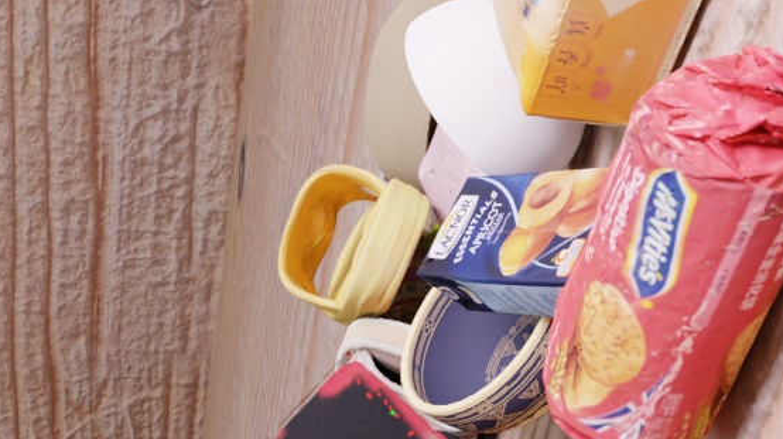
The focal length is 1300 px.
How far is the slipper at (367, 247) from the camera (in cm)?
86.3
